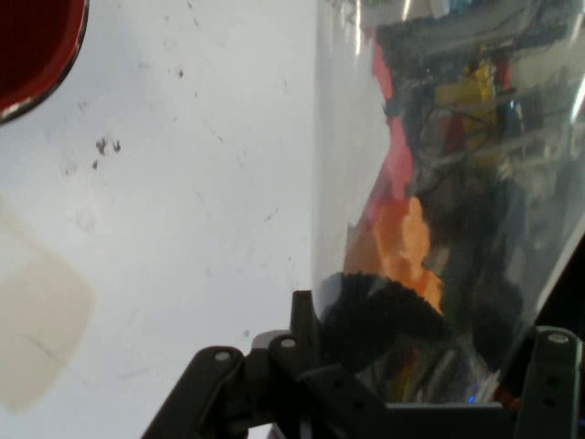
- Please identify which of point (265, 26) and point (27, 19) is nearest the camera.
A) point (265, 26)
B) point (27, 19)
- B
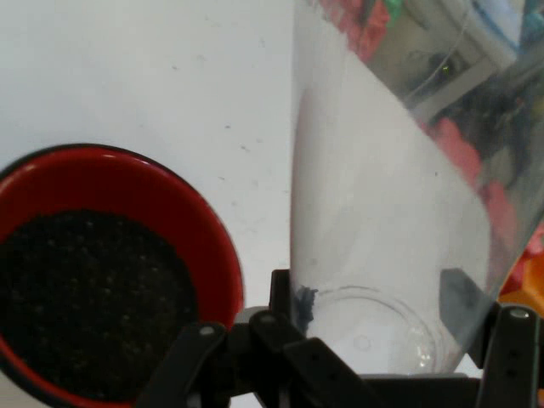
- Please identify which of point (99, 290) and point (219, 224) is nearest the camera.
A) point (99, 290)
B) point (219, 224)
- A
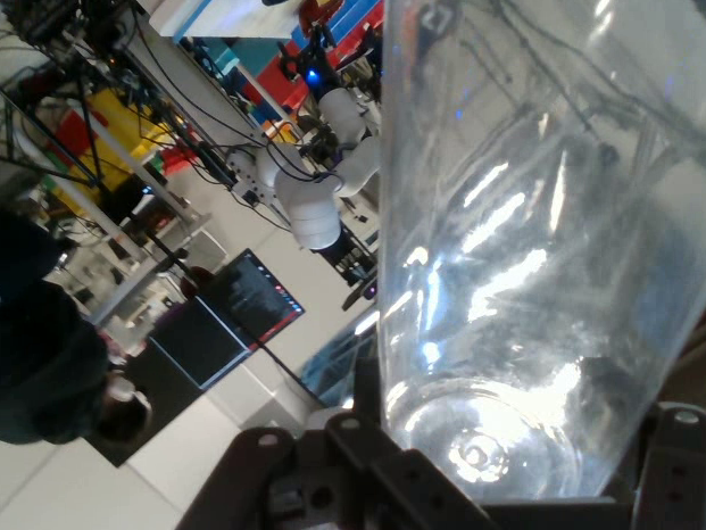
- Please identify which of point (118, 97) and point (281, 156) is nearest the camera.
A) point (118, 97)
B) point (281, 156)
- B
